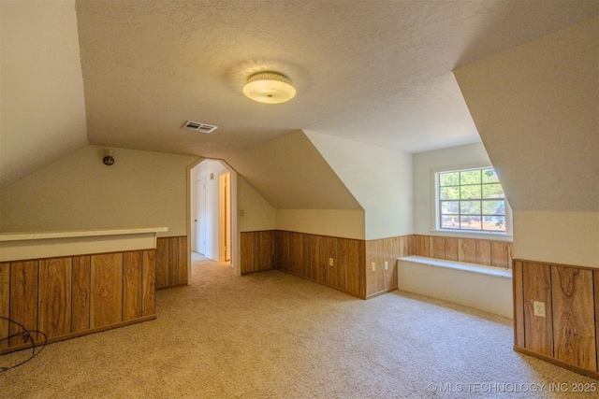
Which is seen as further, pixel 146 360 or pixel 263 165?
pixel 263 165

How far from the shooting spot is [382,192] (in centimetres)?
404

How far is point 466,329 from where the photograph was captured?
2766 millimetres

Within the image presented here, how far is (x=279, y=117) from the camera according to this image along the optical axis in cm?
273

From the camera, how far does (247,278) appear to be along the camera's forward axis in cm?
482

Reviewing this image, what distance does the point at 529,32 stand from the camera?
1.41 meters

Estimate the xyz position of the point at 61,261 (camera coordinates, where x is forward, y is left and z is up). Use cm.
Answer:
(260, 233, -60)

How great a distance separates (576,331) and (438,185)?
2550 mm

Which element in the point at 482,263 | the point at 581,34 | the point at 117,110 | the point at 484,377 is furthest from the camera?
the point at 482,263

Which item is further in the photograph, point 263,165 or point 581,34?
point 263,165

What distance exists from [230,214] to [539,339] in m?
4.72

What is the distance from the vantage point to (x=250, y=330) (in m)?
2.78

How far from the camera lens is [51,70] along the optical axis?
61.9 inches

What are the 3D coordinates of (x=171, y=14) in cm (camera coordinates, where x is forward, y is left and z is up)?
(127, 61, 88)

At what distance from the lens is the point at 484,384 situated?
1.91m

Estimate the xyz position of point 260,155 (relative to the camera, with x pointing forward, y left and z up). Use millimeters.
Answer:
(4086, 597, 676)

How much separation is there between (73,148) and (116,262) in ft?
5.59

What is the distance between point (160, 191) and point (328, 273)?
3045mm

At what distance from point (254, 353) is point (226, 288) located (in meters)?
2.05

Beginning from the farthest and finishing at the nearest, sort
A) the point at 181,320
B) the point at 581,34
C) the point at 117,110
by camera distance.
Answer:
1. the point at 181,320
2. the point at 117,110
3. the point at 581,34

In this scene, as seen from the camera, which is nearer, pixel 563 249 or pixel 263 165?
pixel 563 249

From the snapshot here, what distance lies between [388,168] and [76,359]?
13.8ft

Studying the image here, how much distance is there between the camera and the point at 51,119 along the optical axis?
2141 millimetres
